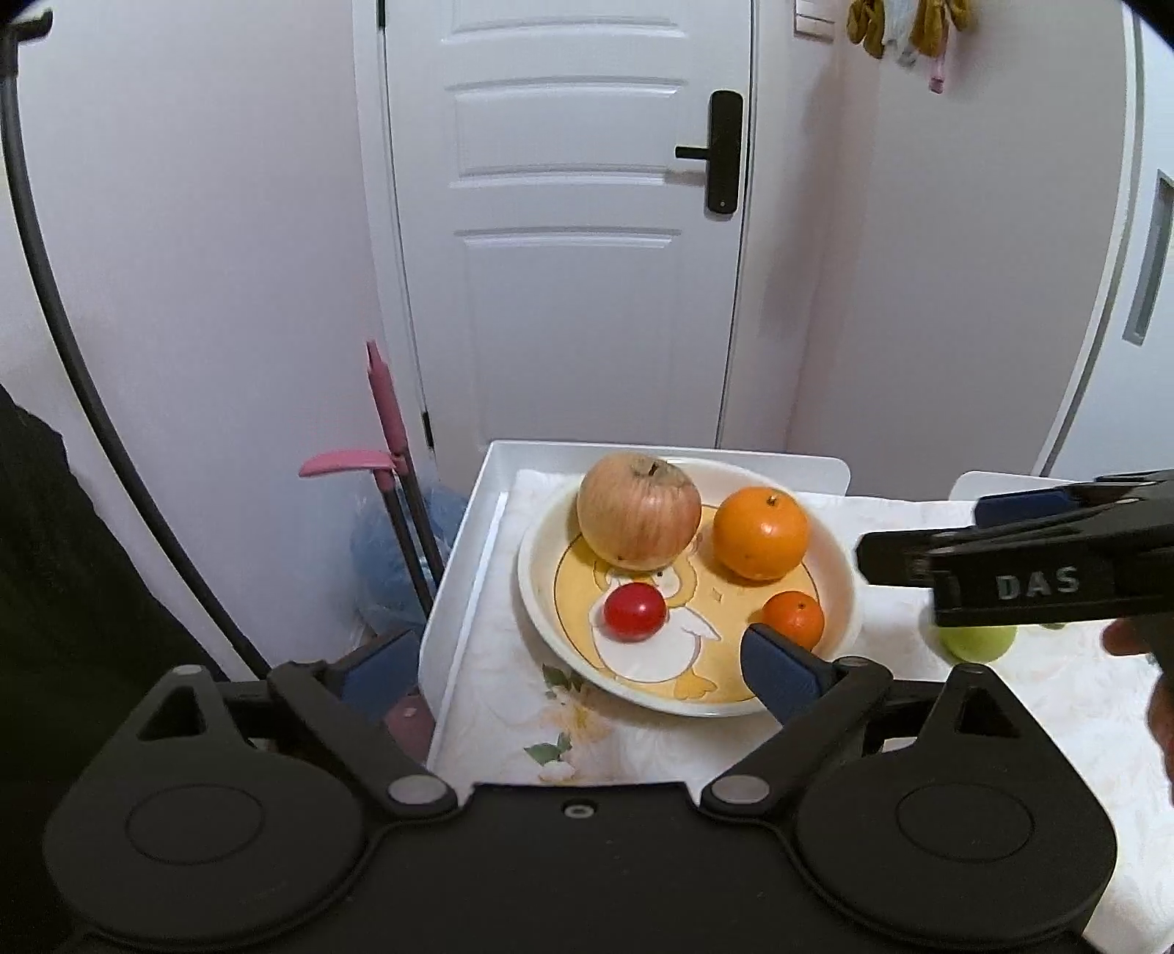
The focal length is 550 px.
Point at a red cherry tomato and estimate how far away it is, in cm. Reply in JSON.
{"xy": [633, 610], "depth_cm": 28.5}
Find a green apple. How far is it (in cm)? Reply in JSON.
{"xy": [976, 643], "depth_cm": 25.6}
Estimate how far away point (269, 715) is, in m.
0.085
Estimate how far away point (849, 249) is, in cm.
91.5
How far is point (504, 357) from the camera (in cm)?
128.3
